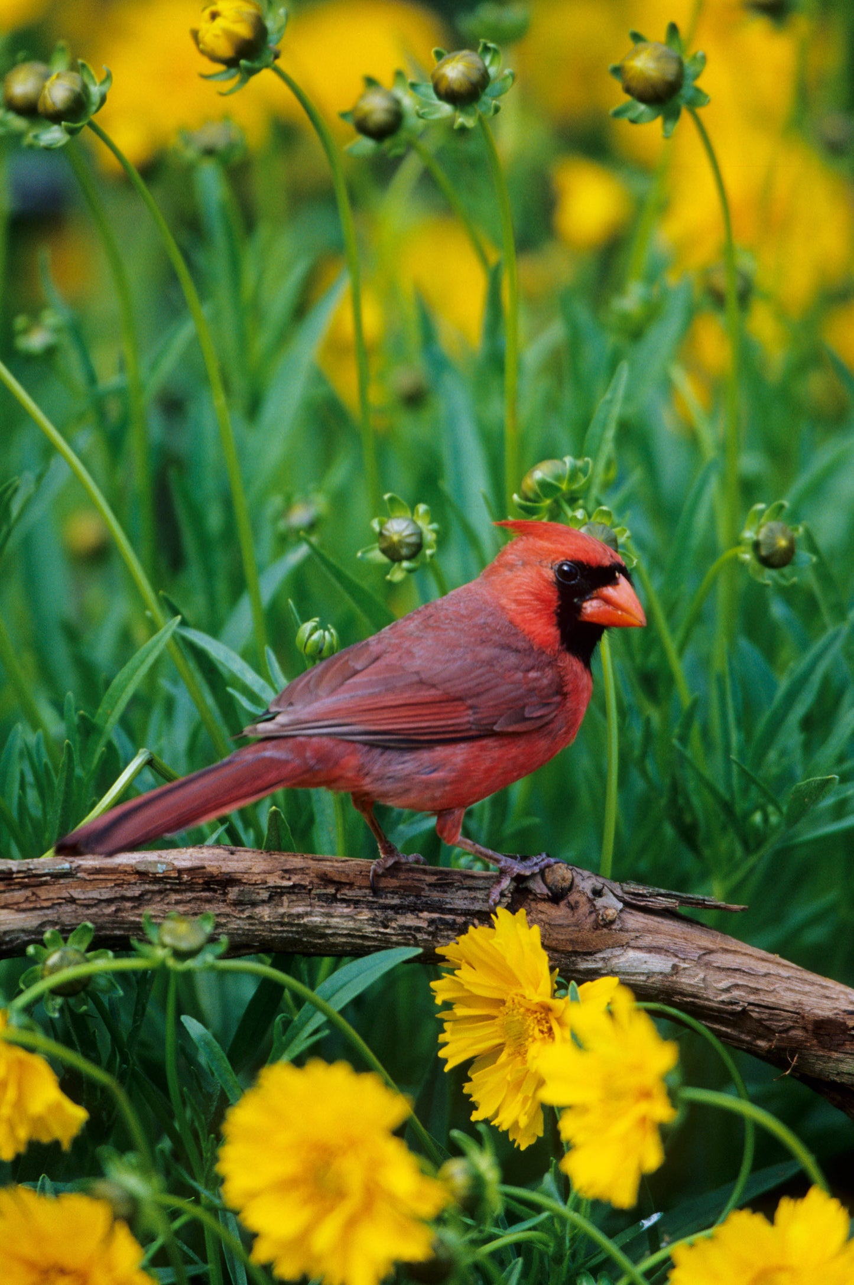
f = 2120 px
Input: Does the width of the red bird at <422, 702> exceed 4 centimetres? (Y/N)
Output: Y
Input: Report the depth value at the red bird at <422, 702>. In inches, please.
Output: 26.4 inches
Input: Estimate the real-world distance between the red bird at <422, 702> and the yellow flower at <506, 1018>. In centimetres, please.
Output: 10.8 centimetres
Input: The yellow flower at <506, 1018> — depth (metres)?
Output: 0.618 metres
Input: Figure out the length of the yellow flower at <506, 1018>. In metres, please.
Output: 0.068 metres
